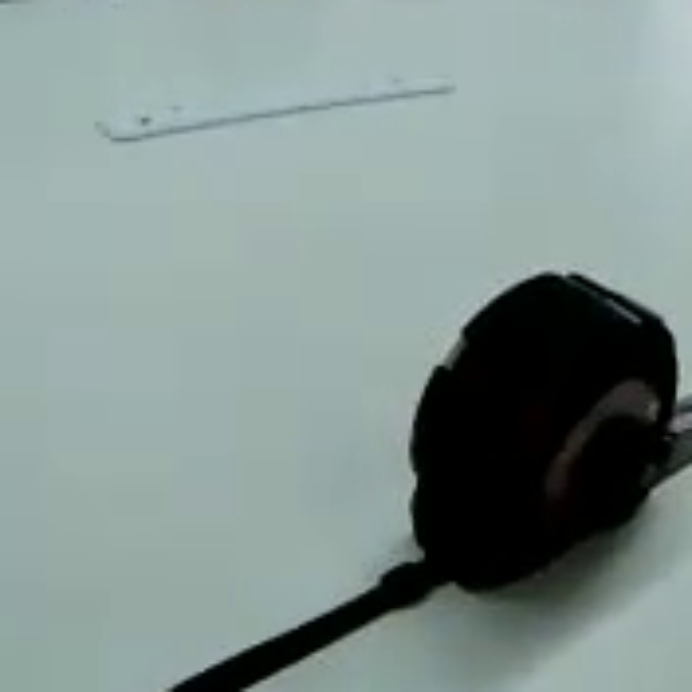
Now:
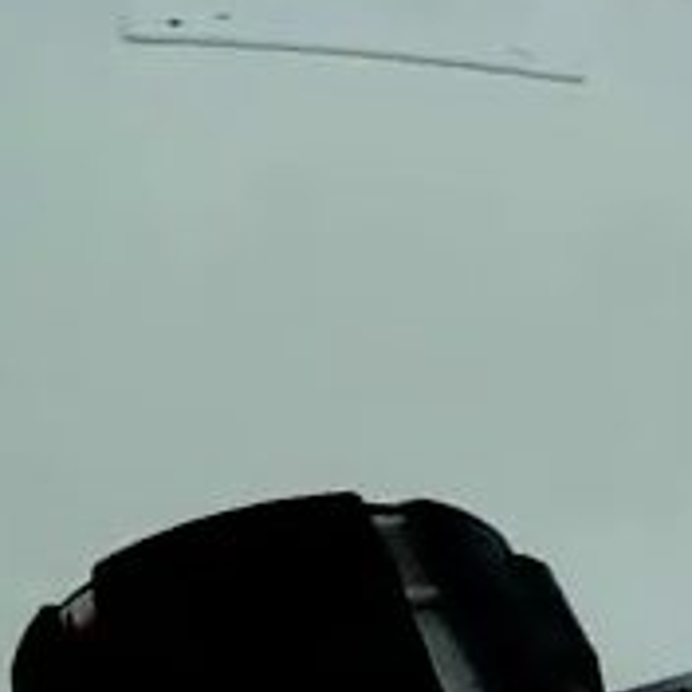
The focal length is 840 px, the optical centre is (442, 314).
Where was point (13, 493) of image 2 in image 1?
[274, 411]
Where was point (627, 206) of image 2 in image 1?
[528, 164]
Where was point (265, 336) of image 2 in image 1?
[360, 293]
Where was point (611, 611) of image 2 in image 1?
hidden
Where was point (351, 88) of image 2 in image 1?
[301, 134]
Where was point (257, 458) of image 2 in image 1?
[402, 354]
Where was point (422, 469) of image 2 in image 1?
hidden
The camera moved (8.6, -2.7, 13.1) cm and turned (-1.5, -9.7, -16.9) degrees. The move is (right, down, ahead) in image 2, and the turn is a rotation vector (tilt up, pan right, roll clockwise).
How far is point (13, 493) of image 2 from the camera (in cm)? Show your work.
In image 1: (274, 411)
Lens distortion: too large to triangulate
Depth ≈ 18.1 cm
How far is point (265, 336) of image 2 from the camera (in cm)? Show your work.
In image 1: (360, 293)
Lens distortion: small
Corrected for the turn = (360, 293) rotated by (1.5, 9.7, 16.9) degrees = (513, 269)
Parallax in x = 513 - 265 = 248 px
Pixels from centre = 513 - 442 = 71 px
Depth = (focal length × move right - pixels from centre × move ahead) / parallax = (840 × 8.6 - 71 × 13.1) / 248 = (7224 - 930.1) / 248 = 6293.9 / 248 = 25.4 cm
